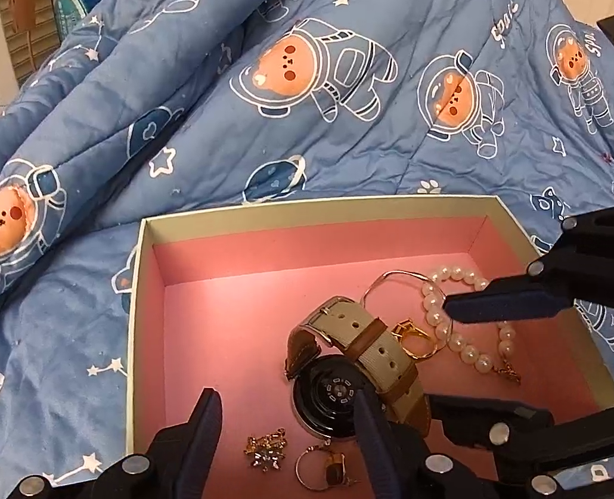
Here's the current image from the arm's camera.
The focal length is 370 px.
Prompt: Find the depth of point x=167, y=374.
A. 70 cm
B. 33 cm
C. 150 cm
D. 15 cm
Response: D.

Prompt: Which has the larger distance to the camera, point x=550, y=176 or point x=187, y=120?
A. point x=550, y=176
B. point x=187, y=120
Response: A.

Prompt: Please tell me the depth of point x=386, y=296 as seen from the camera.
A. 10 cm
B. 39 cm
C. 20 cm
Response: C.

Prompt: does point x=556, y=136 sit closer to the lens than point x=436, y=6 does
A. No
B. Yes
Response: A.

